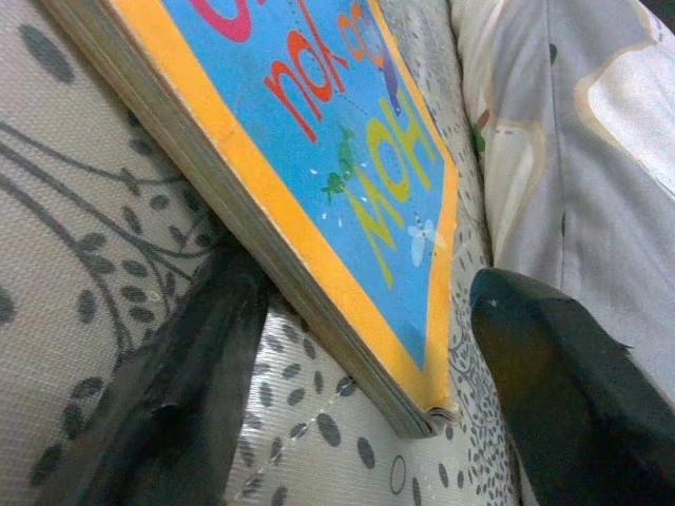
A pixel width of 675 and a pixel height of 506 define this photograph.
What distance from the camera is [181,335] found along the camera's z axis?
0.068 m

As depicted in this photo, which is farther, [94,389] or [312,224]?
[312,224]

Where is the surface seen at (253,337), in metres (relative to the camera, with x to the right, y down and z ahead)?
(-0.017, 0.017, 0.084)

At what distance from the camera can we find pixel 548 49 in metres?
0.313

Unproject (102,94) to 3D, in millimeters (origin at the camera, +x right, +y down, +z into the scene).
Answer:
(-43, -28, 76)

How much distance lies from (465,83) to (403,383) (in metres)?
0.326

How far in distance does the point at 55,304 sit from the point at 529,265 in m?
0.242

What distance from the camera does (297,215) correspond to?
90 millimetres

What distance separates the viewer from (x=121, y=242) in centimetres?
7.3

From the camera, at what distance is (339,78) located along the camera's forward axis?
0.434ft

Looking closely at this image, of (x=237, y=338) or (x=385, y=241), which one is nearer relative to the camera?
(x=237, y=338)

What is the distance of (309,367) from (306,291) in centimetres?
2.0

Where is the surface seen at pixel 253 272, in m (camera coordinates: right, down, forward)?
(-0.017, 0.004, 0.085)

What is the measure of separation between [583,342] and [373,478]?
6.7 cm

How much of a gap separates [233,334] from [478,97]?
13.15 inches

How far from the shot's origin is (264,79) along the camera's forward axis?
0.095m

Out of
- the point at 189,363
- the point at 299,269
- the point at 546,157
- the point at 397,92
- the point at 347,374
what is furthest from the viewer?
the point at 546,157

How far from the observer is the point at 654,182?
0.225 metres

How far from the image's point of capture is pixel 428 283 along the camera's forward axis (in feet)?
0.491

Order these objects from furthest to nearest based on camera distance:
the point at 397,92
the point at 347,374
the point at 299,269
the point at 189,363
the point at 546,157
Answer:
1. the point at 546,157
2. the point at 397,92
3. the point at 347,374
4. the point at 299,269
5. the point at 189,363

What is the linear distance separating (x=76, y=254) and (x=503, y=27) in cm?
40.0

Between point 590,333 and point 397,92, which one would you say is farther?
point 397,92

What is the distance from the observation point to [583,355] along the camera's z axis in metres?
0.064
